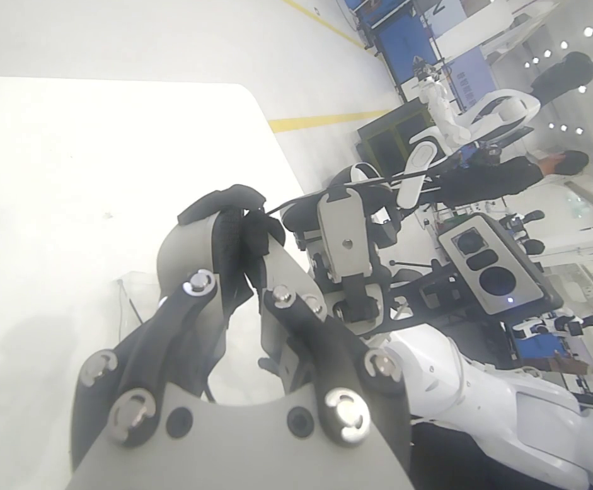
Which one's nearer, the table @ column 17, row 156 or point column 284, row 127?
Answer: The table @ column 17, row 156
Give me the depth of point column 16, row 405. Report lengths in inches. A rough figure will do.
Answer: Approx. 8 in
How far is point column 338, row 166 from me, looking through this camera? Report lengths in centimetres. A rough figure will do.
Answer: Approx. 281 cm
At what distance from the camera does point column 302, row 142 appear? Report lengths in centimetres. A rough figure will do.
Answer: Approx. 234 cm
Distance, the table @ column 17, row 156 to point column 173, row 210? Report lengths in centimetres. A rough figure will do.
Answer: Approx. 19 cm
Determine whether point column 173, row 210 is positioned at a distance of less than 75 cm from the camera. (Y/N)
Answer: Y
